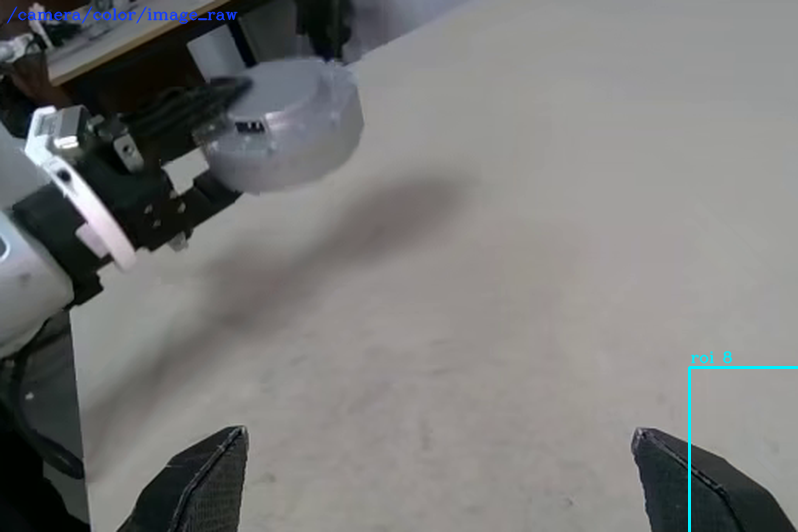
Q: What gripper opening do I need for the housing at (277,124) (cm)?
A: 7.9 centimetres.
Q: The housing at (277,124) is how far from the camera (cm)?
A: 27.1 centimetres.
